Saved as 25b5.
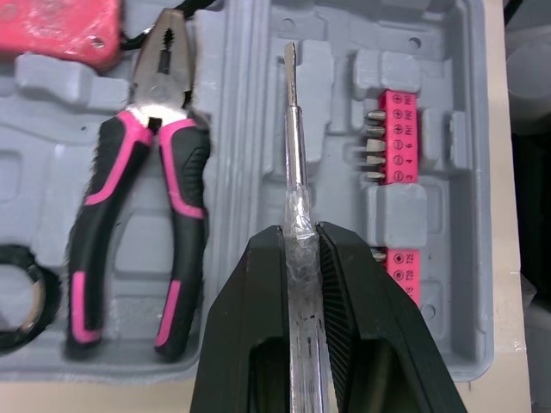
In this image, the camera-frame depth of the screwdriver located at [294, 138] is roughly 4.4 inches.
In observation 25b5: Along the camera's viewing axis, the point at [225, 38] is 6.3 inches out.
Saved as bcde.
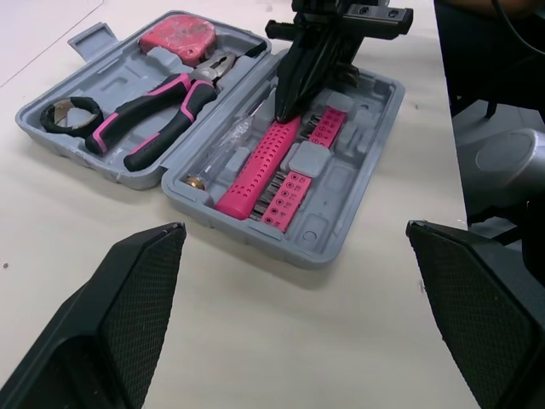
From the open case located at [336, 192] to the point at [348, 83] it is 4.5 inches.
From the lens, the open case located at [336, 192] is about 8.9 inches away.
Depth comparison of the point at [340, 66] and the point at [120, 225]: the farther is the point at [340, 66].
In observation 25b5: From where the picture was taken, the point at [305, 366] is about 3.7 inches away.
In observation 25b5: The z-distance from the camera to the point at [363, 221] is 6.3 inches.
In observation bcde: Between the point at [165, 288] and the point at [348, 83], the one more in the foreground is the point at [165, 288].
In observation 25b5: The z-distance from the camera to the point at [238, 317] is 2.4 inches.
